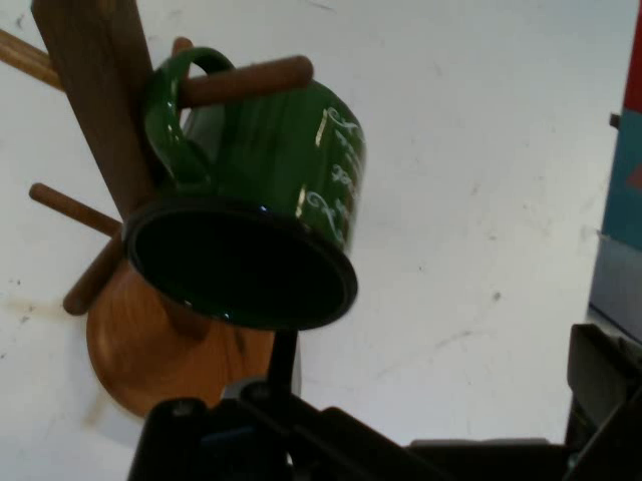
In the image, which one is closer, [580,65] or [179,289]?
[179,289]

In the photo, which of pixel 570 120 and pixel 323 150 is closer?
pixel 323 150

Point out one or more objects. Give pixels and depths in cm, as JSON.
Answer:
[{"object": "green mug", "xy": [263, 191], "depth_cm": 20.4}, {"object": "mug tree", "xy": [87, 111], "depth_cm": 21.1}]

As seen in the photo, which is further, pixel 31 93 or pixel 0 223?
pixel 31 93

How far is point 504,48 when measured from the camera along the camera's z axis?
0.60 meters

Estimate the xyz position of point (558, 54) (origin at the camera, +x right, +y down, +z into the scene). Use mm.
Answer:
(230, -181, 596)

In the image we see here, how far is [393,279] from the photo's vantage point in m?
0.48

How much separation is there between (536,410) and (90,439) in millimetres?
314

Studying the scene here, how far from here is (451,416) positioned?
1.433 feet

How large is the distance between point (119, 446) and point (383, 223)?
0.850 feet

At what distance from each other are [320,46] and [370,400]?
0.34m

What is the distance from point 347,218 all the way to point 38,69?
12.1 cm

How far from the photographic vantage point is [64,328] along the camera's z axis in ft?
1.49

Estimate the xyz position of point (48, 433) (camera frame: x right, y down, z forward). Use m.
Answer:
(-0.187, 0.133, 0.419)

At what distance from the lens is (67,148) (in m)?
0.52

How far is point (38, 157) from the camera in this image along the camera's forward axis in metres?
0.52

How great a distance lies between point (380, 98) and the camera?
562 mm

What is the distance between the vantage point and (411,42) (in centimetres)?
59.4
